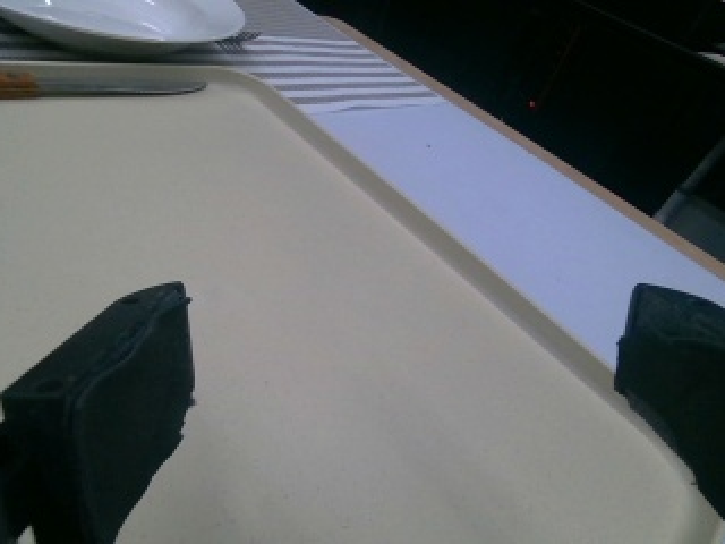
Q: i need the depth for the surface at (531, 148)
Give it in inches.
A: 20.2in
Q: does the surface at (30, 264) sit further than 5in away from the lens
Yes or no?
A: yes
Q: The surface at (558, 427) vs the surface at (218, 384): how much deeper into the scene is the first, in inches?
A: 1.4in
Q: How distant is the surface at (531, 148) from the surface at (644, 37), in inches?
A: 31.4in
